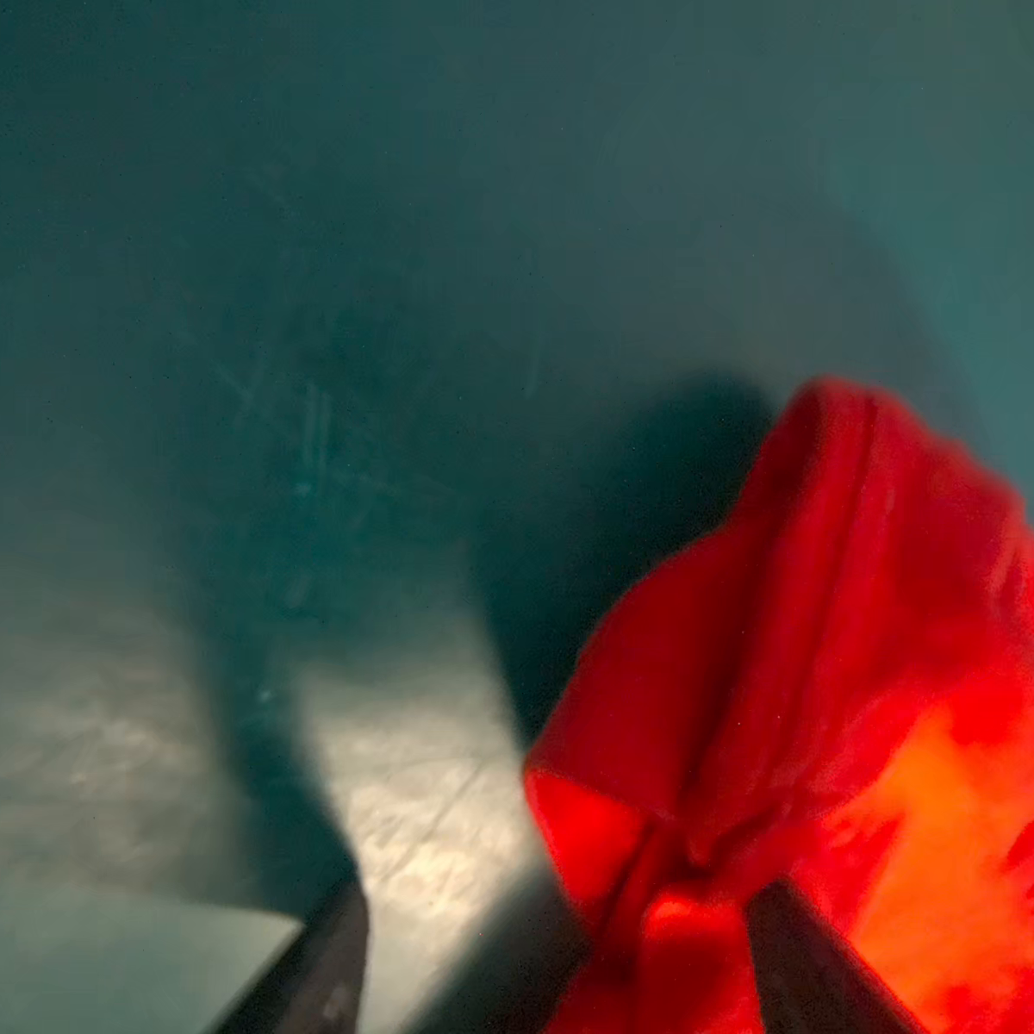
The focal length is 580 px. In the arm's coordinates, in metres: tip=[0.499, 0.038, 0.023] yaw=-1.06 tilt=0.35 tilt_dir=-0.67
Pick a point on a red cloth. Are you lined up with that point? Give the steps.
Red cloth: pixel (827, 648)
Spot straight below the gripper: (554, 867)
Offset right in the picture ~ 0.035 m
Offset up in the picture ~ 0.039 m
Picture right, in the arm's axes = (cos(yaw), sin(yaw)) = (cos(-1.06), sin(-1.06)) = (0.489, -0.872)
Picture up, in the arm's axes = (-sin(yaw), cos(yaw)) = (0.872, 0.489)
Move = offset right * picture right + offset up * picture up = 0.035 * (0.489, -0.872) + 0.039 * (0.872, 0.489) = (0.051, -0.011) m
Target = tip + move = (0.499, 0.038) + (0.051, -0.011) = (0.550, 0.027) m
Length of the move = sqrt(0.051**2 + (-0.011)**2) = 0.052 m
Lined up (within 0.02 m)? 0.052 >= 0.02, so no
